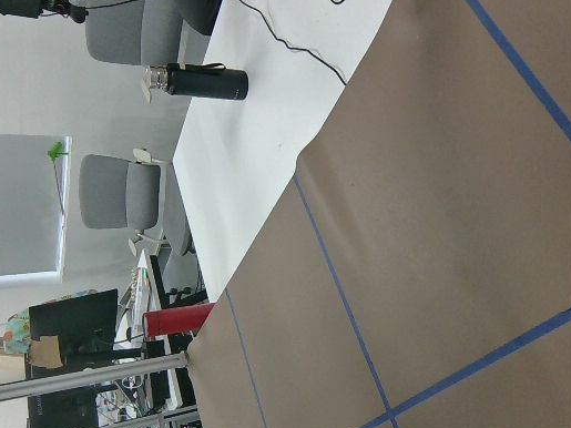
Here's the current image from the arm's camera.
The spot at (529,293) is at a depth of 18.4 inches.
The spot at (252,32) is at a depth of 47.2 inches.
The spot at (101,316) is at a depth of 83.3 inches.
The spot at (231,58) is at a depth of 51.8 inches.
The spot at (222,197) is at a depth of 55.6 inches.
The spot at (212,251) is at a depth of 59.2 inches.
